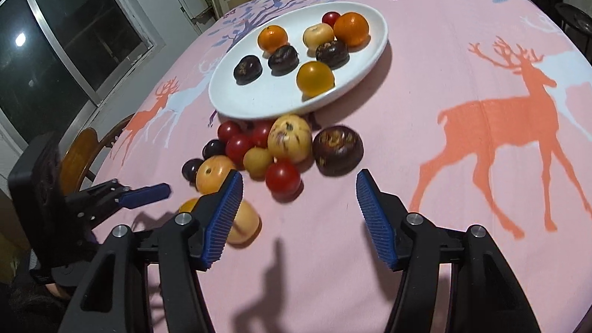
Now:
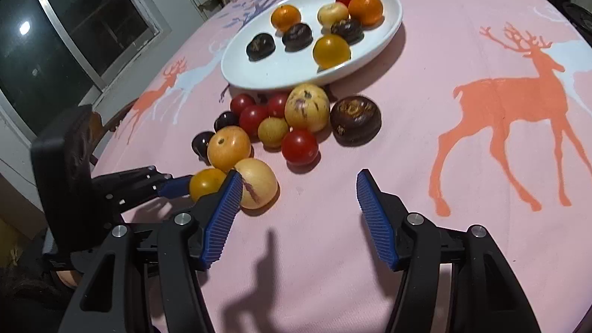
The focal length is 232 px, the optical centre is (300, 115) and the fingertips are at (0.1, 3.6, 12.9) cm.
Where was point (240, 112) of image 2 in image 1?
[227, 141]
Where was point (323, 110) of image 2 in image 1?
[305, 142]
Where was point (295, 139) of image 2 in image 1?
[278, 171]
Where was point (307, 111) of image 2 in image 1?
[288, 144]
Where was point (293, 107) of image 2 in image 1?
[275, 140]
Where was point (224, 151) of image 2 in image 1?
[211, 181]
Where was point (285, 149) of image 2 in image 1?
[268, 180]
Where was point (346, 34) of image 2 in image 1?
[330, 58]
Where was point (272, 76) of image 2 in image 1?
[258, 101]
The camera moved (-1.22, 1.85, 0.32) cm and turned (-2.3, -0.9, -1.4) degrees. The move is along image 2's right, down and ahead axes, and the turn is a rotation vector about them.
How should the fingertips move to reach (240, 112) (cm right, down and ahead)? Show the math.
Same point in image 1: (227, 141)
Lens distortion: small
With the camera's turn undone = (227, 141) rotated by (2.3, 0.9, 1.4) degrees = (231, 130)
Shift in y = 130 − 112 = 18 px
Pixels from centre = 130 − 115 = 15 px
Depth = (focal length × move down − pixels from centre × move ahead) ÷ shift = (232 × 1.85 − 15 × 0.32) ÷ 18 = (429.2 − 4.8) ÷ 18 = 424.4 ÷ 18 = 23.6 cm
Right of the camera ≈ -6.3 cm
Down from the camera ≈ -0.3 cm
Offset = (right, down, depth) − fingertips = (-6.3, -0.3, 23.6) − (0.1, 3.6, 12.9) = (-6.4, -3.9, 10.7) cm
Between the fingers? no
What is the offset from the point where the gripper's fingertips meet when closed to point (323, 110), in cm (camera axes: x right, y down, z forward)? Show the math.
Same point in image 1: (305, 142)
Lens distortion: small
With the camera's turn undone = (305, 142) rotated by (2.3, 0.9, 1.4) degrees = (308, 133)
Shift in y = 133 − 110 = 23 px
Pixels from centre = 133 − 115 = 18 px
Depth = (focal length × move down − pixels from centre × move ahead) ÷ shift = (232 × 1.85 − 18 × 0.32) ÷ 23 = (429.2 − 5.76) ÷ 23 = 423.44 ÷ 23 = 18.4 cm
Right of the camera = (x − centre x) × depth ÷ focal length = (323 − 300) × 18.4 ÷ 232 = 1.8 cm
Down from the camera = (y − centre y) × depth ÷ focal length = (110 − 115) × 18.4 ÷ 232 = -0.4 cm
Offset = (right, down, depth) − fingertips = (1.8, -0.4, 18.4) − (0.1, 3.6, 12.9) = (1.7, -4.0, 5.5) cm
Between the fingers? no
